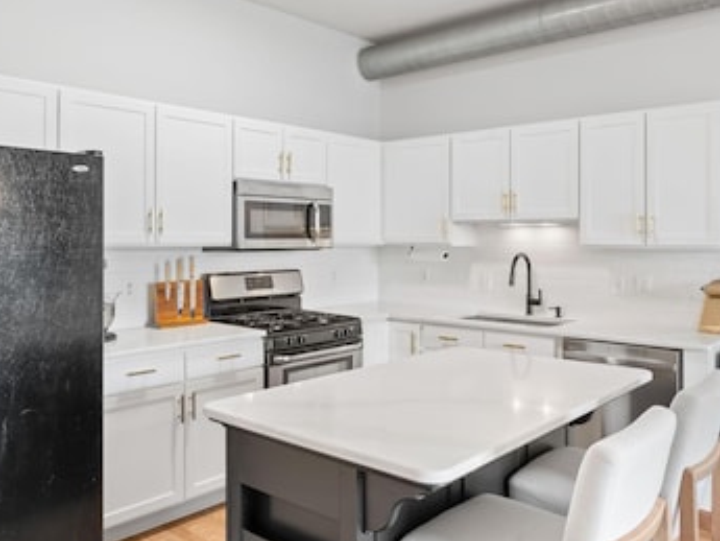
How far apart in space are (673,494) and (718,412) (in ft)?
0.99

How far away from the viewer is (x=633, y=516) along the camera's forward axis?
1.56 m

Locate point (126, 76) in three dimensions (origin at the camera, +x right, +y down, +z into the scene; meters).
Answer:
(-1.37, -1.15, 3.94)

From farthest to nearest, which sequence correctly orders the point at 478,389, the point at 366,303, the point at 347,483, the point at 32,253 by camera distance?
the point at 366,303
the point at 32,253
the point at 478,389
the point at 347,483

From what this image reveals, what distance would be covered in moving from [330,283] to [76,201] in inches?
101

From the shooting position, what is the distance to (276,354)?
3.86m

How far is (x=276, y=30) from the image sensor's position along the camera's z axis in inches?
186

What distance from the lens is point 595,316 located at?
428cm

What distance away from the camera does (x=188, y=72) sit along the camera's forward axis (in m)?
4.25

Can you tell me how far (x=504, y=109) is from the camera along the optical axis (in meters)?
4.74

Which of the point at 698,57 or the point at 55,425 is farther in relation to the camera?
the point at 698,57

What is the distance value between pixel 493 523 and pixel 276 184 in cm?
287

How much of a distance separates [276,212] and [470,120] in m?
1.71

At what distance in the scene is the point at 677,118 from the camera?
3561mm

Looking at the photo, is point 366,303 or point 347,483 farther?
point 366,303

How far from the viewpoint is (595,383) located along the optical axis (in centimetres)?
224

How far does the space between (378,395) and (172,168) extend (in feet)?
7.20

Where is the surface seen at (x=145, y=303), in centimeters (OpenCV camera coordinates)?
(-126, 19, 402)

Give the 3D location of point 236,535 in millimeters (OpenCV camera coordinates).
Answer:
(-366, 794, 2062)

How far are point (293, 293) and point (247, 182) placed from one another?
0.99 metres

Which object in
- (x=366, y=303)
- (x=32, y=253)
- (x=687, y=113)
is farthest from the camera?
(x=366, y=303)

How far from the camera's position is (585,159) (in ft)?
12.9
